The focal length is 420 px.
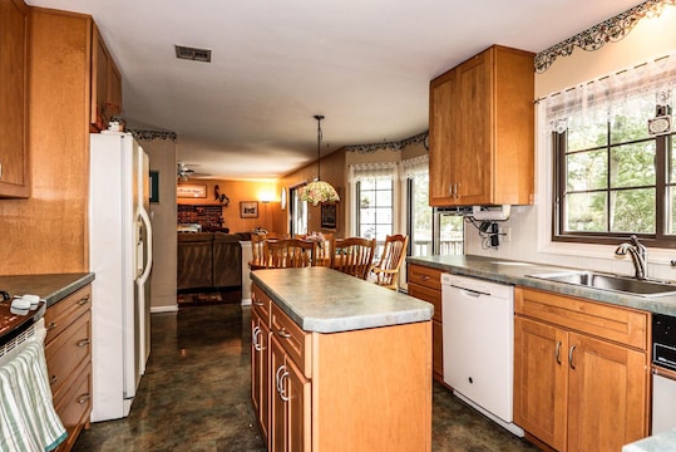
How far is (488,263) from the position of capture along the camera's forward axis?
9.63 feet

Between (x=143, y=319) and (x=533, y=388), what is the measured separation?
8.63 ft

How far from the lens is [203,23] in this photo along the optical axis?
8.56 feet

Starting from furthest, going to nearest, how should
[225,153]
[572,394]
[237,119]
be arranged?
[225,153]
[237,119]
[572,394]

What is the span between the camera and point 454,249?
5.46 m

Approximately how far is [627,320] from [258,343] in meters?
1.68

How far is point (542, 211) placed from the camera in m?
2.89

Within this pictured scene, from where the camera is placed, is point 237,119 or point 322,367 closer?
point 322,367

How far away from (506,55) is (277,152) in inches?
195

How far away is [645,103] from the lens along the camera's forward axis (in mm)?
2237

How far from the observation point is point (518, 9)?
2367mm

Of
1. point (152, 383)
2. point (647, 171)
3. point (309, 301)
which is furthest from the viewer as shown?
point (152, 383)

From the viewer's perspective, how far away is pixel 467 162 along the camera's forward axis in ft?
10.1

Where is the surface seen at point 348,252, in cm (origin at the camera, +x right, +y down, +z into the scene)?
(10, 27, 411)

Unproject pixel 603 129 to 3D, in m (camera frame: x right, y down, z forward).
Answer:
(1.68, -0.61, 2.62)

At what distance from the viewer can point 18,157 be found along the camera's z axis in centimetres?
235

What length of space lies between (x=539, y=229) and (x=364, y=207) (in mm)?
3850

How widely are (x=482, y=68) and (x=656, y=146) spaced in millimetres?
1188

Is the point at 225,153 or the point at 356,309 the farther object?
the point at 225,153

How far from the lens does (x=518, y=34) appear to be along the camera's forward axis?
105 inches

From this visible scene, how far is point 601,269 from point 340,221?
15.5ft

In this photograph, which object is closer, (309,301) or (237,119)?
(309,301)

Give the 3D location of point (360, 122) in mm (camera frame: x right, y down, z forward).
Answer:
(278, -1242, 5114)
